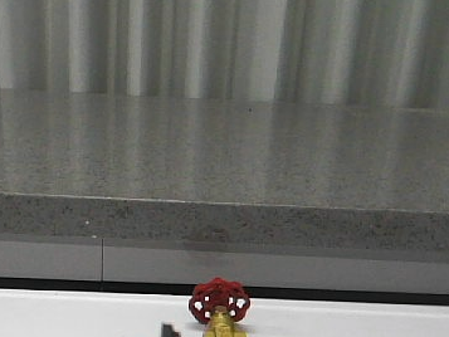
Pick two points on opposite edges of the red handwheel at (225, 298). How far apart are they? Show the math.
Real span ~ 5.2 cm
Edge pixels: (188, 302), (248, 297)
Span in pixels = sqrt((248 - 188)**2 + (302 - 297)**2) = 60 px
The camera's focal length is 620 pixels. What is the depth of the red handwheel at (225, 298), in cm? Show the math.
Distance from the camera = focal length * real span / span in pixels = 620 * 5.2 / 60 = 53.7 cm
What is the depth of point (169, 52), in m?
1.093
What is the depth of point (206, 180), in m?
0.621
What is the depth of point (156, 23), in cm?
106.4
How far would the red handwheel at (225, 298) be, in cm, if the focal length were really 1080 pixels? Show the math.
Distance from the camera = focal length * real span / span in pixels = 1080 * 5.2 / 60 = 93.6 cm
